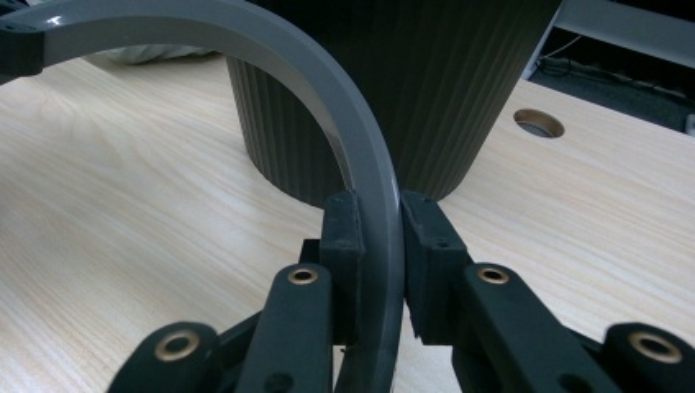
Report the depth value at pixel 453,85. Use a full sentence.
From the viewpoint of this photo, pixel 453,85 is 178 mm away.

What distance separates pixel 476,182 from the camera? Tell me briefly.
The photo places pixel 476,182 at a depth of 283 mm.

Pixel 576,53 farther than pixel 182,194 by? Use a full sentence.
Taking pixel 182,194 as the reference, pixel 576,53 is farther away by 1599 mm.

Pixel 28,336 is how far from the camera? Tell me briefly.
The depth of pixel 28,336 is 176 mm.

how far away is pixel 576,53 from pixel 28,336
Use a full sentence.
The segment joining pixel 28,336 and pixel 576,53 has a length of 2310 mm.

